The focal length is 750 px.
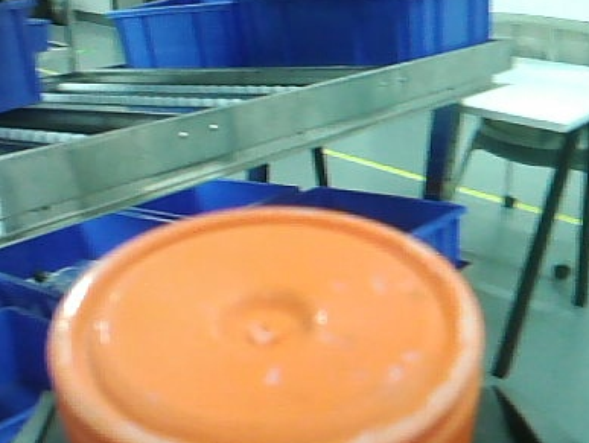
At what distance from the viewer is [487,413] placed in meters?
0.102

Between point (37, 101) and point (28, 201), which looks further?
point (37, 101)

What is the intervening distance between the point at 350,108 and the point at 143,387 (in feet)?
3.407

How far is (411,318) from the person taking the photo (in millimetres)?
81

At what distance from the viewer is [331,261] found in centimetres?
8.9

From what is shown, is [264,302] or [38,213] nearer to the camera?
[264,302]

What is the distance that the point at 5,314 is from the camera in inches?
63.89

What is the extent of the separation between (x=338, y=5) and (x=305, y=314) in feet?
4.161

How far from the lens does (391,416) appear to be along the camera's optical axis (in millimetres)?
71

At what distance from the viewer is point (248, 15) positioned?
1.435 m

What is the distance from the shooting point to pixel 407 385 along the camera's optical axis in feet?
0.241

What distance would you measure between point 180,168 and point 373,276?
0.854 meters

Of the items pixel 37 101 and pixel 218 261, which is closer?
pixel 218 261

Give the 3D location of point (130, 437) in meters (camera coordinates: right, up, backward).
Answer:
(-0.015, -0.020, -0.069)

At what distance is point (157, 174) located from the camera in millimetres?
909

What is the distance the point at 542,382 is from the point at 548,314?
0.500 m

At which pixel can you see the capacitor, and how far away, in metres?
(267, 381), 0.074 metres

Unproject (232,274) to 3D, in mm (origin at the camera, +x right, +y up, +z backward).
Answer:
(-7, -6, -87)
